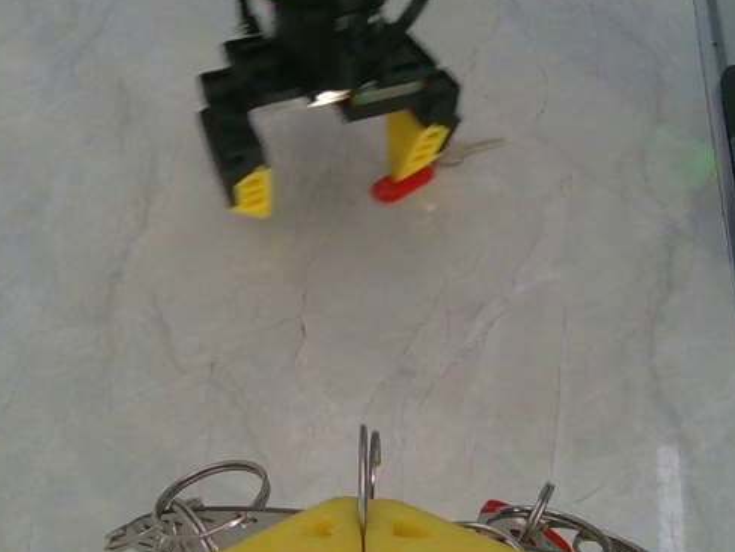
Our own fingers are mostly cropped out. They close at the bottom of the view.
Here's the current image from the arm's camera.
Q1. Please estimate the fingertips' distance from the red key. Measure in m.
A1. 0.32

